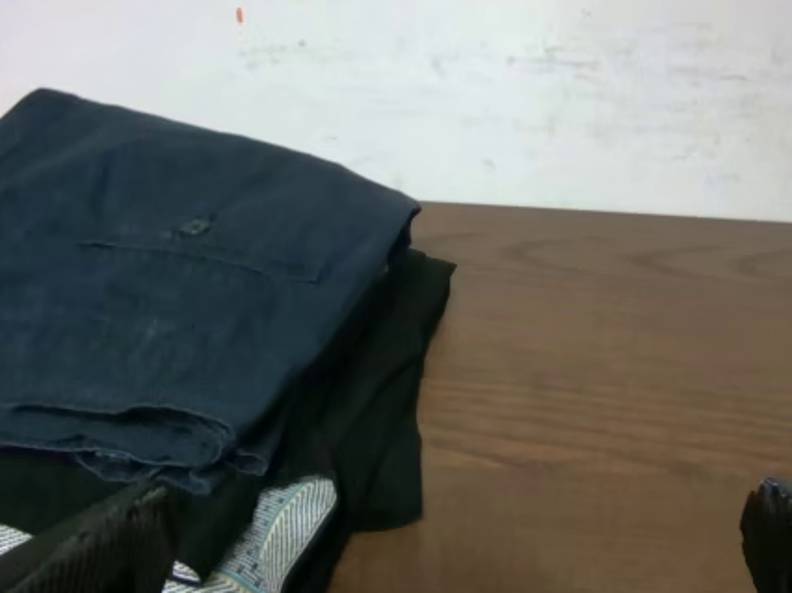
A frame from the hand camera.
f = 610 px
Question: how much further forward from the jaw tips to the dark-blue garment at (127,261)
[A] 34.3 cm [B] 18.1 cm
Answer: [B]

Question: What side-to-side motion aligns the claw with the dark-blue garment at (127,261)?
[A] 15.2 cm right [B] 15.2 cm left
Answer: [B]

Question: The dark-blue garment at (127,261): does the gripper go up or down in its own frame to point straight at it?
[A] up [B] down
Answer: [B]

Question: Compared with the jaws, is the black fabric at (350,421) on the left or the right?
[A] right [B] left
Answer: [B]

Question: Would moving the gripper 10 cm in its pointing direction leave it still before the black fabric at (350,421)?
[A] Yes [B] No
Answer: [A]

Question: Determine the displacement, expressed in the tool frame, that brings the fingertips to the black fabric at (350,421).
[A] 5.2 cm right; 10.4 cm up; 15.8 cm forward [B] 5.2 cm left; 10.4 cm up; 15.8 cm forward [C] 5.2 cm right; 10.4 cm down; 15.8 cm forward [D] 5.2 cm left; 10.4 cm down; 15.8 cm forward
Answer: [D]

